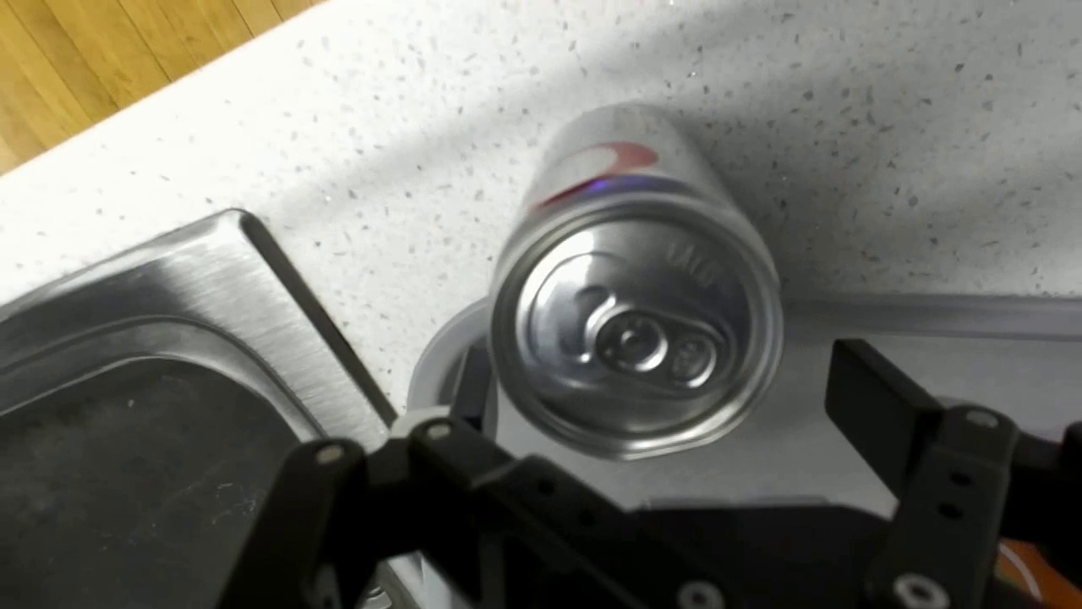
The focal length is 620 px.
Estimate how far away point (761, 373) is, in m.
0.120
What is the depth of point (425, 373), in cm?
22.3
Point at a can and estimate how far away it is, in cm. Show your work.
Pixel: (636, 301)
Opposite edges: (512, 233), (781, 350)
Apparent size = √((781 − 512)² + (350 − 233)²) = 293 px
Real size ≈ 5.7 cm
Depth = focal length × real size / apparent size = 620 × 5.7 / 293 = 12.1 cm
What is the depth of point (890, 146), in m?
0.196
